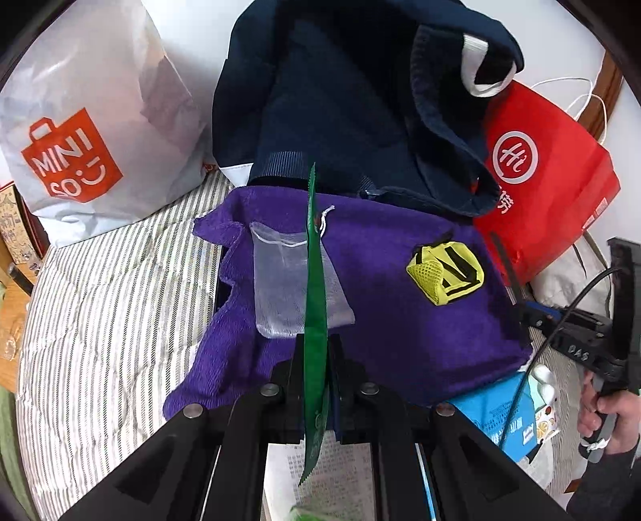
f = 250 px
camera-to-pixel (158,307) distance ... 181 millimeters.
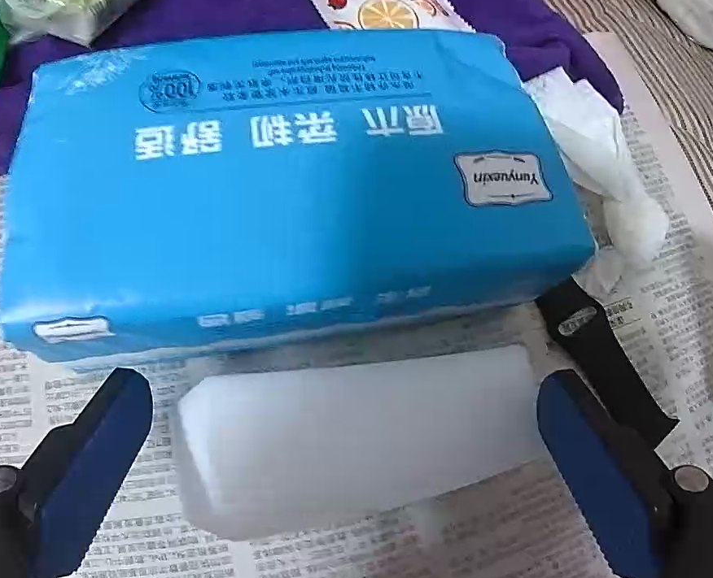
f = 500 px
camera-to-pixel (640,419) distance ... 164 millimeters.
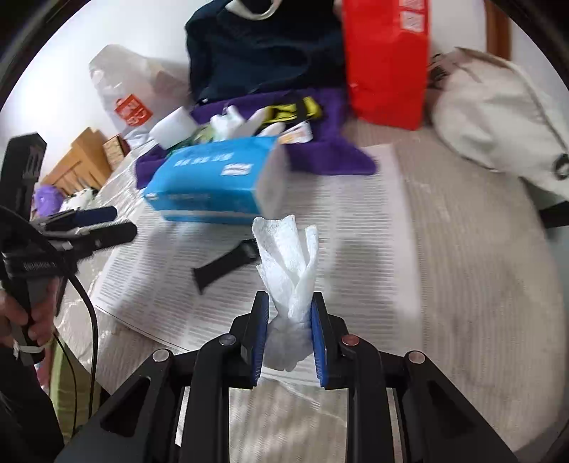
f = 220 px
camera-to-pixel (429,336) distance ... 129 millimeters.
